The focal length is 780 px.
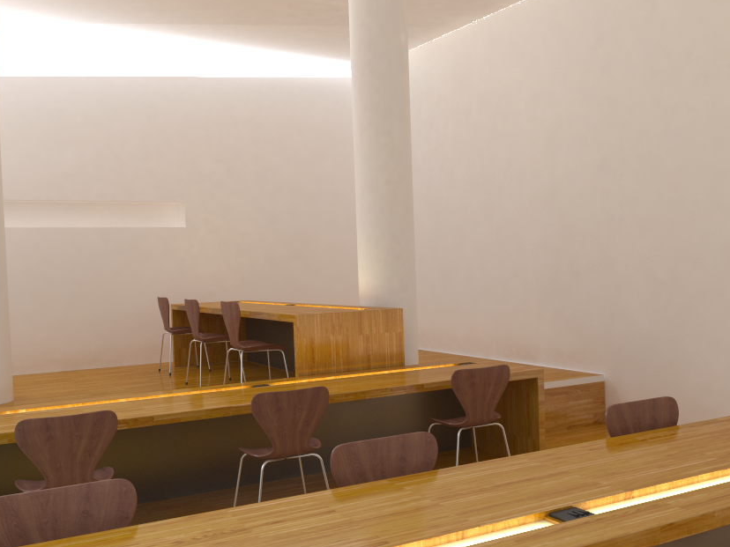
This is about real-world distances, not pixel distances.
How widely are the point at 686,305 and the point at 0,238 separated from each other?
487 centimetres

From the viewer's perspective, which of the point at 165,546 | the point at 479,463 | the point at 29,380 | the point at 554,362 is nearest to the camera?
the point at 165,546

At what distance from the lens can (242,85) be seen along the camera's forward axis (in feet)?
27.9

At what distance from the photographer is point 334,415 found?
4861mm

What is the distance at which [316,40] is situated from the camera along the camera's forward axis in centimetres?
801

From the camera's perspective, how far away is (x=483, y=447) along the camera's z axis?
5.21 metres

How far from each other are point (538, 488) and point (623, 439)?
2.30ft

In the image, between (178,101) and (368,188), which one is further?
(178,101)

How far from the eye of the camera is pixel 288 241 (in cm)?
871

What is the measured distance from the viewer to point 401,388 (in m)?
4.25

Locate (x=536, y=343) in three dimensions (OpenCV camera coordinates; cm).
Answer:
(148, 61, 667)

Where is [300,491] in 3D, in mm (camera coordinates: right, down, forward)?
(-367, 1238, 4425)

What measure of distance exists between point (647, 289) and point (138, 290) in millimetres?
4939

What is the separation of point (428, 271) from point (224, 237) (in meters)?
2.20

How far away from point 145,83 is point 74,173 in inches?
45.9

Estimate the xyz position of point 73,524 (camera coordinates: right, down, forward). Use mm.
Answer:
(-767, 663, 2077)

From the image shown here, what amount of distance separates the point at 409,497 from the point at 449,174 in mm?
5928

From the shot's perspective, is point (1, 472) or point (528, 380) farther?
point (528, 380)

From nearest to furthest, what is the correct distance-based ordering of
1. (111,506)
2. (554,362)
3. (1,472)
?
(111,506) < (1,472) < (554,362)

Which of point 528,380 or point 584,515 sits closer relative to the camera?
point 584,515

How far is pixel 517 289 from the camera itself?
22.6 ft

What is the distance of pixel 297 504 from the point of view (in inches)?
83.8

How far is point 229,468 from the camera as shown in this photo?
455 cm
